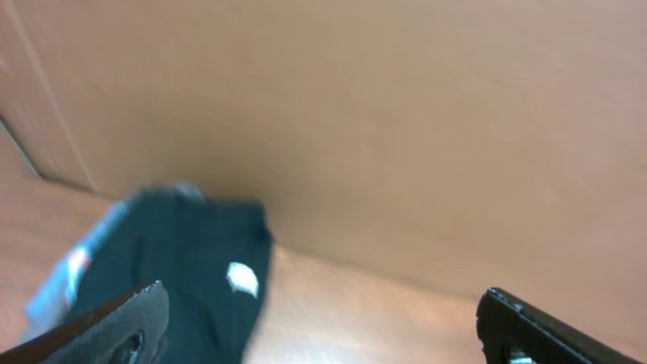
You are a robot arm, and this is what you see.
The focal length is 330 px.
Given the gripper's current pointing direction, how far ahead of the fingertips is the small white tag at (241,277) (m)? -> 0.267 m
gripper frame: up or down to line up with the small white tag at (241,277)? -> down
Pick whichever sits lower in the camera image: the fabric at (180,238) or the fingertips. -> the fingertips
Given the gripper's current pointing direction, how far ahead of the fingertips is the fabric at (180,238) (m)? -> 0.300 m
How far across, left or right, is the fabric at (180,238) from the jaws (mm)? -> 200 mm to the left
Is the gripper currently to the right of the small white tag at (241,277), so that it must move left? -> yes
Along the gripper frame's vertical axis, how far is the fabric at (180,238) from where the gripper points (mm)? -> 194 mm down
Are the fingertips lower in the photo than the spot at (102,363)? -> no
